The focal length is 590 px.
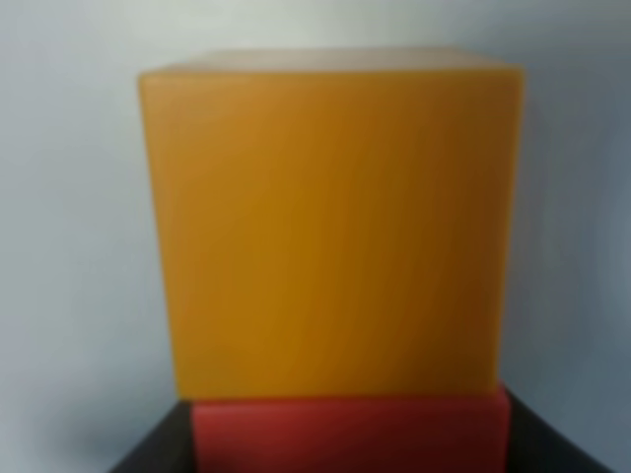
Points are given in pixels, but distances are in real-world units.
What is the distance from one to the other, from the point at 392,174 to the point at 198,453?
51mm

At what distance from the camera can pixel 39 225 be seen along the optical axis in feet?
0.42

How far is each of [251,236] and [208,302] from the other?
0.01 m

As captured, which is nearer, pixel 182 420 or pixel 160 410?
pixel 182 420

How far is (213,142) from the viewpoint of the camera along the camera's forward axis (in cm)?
7.6

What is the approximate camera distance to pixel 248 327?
0.09 m

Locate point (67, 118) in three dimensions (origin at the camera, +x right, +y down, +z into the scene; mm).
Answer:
(-50, -25, 121)

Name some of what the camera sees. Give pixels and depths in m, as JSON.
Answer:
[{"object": "red cube", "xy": [350, 433], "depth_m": 0.089}, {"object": "orange cube", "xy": [329, 227], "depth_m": 0.080}]

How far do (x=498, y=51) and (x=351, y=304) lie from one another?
0.06 meters

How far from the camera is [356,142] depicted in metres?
0.08

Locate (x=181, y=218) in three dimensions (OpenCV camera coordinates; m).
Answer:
(-0.018, -0.003, 0.080)

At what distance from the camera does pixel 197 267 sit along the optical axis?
0.270ft

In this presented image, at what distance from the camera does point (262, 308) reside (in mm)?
84

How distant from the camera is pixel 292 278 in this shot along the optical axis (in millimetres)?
83

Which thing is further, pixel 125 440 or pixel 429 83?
pixel 125 440

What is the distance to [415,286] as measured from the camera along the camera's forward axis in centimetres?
8.3

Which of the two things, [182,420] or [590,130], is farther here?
[590,130]

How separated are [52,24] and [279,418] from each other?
0.09 meters
